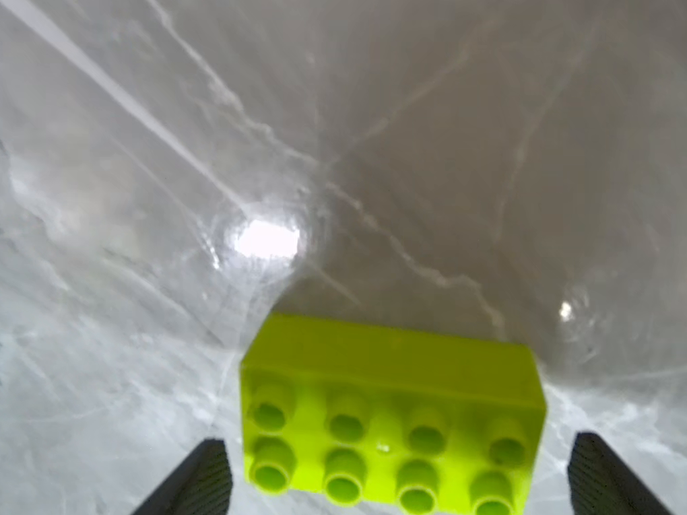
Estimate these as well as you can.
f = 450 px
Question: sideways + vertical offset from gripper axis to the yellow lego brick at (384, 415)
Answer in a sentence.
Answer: In its own frame, the gripper should go toward the yellow lego brick at (384, 415) by 0.001 m left and 0.010 m up.

